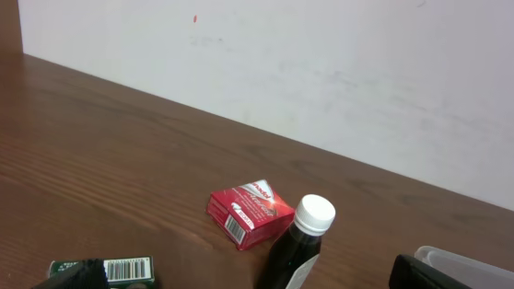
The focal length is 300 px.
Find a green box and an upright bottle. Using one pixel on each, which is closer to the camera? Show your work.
Green box: at (122, 285), depth ≈ 20.1 cm
Upright bottle: at (296, 253), depth ≈ 25.6 cm
Depths: 20.1 < 25.6
Closer: green box
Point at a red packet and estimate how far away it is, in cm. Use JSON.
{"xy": [251, 213], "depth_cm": 33.3}
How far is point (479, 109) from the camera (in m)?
0.540
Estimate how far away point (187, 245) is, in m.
0.321
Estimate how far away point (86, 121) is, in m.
0.485
